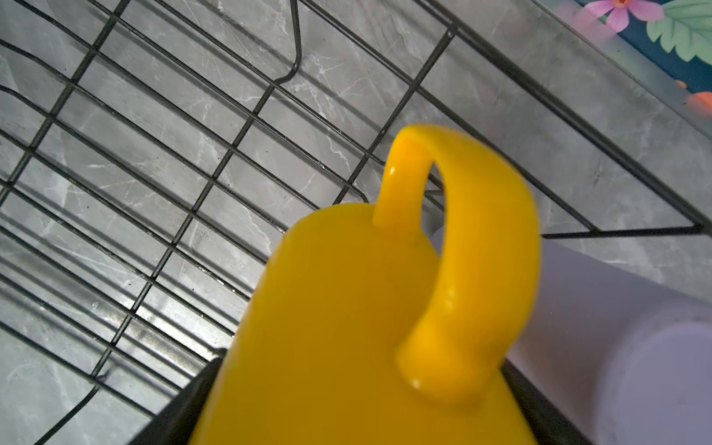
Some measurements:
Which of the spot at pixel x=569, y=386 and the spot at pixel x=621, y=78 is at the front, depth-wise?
The spot at pixel x=569, y=386
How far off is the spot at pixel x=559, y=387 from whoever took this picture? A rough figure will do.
About 10 centimetres
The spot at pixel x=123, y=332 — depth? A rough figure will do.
About 23 centimetres
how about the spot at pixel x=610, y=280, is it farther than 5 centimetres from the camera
Yes
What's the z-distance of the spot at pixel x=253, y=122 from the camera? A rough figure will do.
About 22 centimetres
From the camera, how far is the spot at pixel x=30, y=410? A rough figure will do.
About 23 centimetres
